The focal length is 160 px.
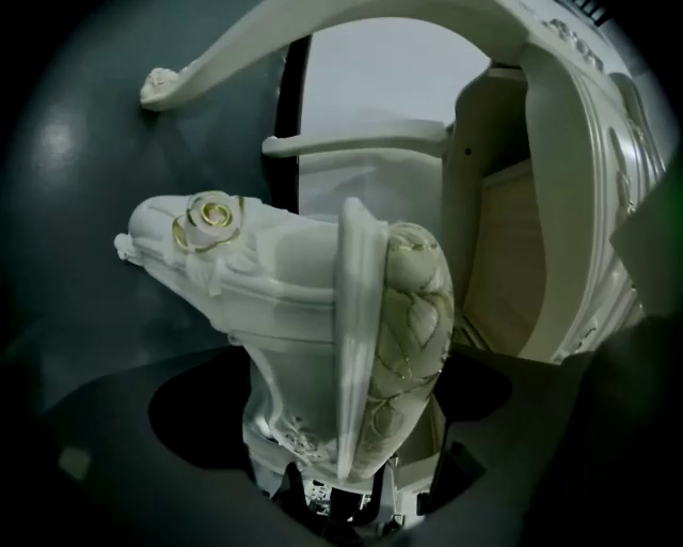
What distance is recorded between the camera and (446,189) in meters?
0.32

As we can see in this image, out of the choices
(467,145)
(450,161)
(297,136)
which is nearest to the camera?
(467,145)

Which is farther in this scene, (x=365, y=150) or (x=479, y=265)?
(x=365, y=150)

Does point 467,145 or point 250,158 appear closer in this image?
point 467,145

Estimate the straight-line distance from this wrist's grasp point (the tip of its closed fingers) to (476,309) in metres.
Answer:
0.36

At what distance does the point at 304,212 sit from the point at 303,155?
18.3cm

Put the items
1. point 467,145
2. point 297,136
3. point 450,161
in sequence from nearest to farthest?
1. point 467,145
2. point 450,161
3. point 297,136

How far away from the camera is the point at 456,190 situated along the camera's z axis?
31.4 centimetres

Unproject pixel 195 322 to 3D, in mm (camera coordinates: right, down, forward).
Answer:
(-287, 102, 243)

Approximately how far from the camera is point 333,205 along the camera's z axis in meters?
0.47

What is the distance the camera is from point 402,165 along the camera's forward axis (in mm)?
398

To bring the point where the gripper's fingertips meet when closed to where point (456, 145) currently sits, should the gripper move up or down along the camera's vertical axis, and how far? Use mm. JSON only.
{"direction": "up", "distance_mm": 334}

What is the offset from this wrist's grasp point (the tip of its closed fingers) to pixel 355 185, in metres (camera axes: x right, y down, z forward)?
(0.031, -0.301, 0.329)

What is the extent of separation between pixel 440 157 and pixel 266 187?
0.51 m

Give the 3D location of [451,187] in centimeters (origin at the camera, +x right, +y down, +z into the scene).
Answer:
(26.1, -19.7, 31.6)

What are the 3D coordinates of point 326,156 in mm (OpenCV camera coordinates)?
(-50, -343, 427)

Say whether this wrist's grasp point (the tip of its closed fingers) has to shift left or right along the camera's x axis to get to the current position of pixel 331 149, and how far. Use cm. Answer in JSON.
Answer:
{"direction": "left", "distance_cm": 3.8}

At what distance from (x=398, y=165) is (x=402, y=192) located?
8.3 cm

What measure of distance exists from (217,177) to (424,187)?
54.3 cm

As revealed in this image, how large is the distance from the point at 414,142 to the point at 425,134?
1.30 inches

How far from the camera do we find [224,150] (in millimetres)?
288

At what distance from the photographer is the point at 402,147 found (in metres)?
0.34

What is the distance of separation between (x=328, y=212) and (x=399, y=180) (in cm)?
23.1

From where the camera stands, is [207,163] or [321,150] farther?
[321,150]

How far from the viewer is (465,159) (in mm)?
274

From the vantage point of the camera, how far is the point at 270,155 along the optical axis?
412 millimetres

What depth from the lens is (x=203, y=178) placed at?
0.26 m
